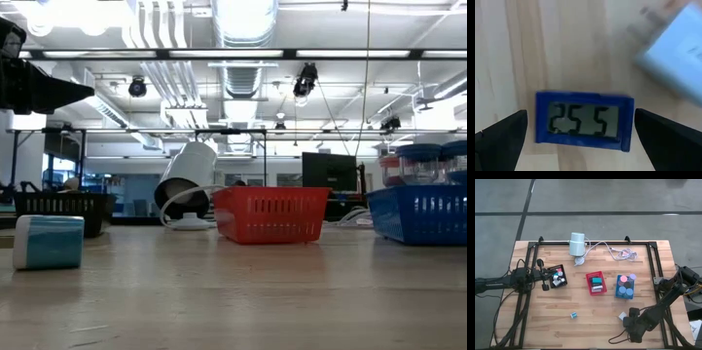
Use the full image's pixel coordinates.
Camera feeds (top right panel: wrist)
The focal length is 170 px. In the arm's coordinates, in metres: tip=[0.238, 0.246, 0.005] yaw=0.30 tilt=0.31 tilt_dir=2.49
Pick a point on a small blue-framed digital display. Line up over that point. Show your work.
Small blue-framed digital display: at (583, 121)
Spot straight below the gripper: (584, 117)
Error right in the picture ≈ -0.001 m
Error up in the picture ≈ -0.002 m
Picture right, in the arm's axes = (cos(yaw), sin(yaw)) = (cos(0.30), sin(0.30)) = (0.955, 0.296)
Picture up, in the arm's axes = (-sin(yaw), cos(yaw)) = (-0.296, 0.955)
Move = error right × picture right + error up × picture up = -0.001 × (0.955, 0.296) + (-0.002) × (-0.296, 0.955) = (0.000, -0.002) m
Goal = tip + move = (0.238, 0.246) + (0.000, -0.002) = (0.238, 0.244) m
Distance to move = √(0.000² + (-0.002)²) = 0.002 m
Lined up before moving (within 0.02 m)? 0.002 < 0.02, so yes
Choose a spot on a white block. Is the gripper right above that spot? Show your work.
White block: at (684, 55)
Spot straight below the gripper: (584, 117)
Error right in the picture ≈ 0.053 m
Error up in the picture ≈ 0.039 m
Picture right, in the arm's axes = (cos(yaw), sin(yaw)) = (cos(0.30), sin(0.30)) = (0.955, 0.296)
Picture up, in the arm's axes = (-sin(yaw), cos(yaw)) = (-0.296, 0.955)
Move = error right × picture right + error up × picture up = 0.053 × (0.955, 0.296) + 0.039 × (-0.296, 0.955) = (0.039, 0.053) m
Goal = tip + move = (0.238, 0.246) + (0.039, 0.053) = (0.277, 0.299) m
Distance to move = √(0.039² + 0.053²) = 0.066 m
Lined up (within 0.02 m)? 0.066 ≥ 0.02, so no
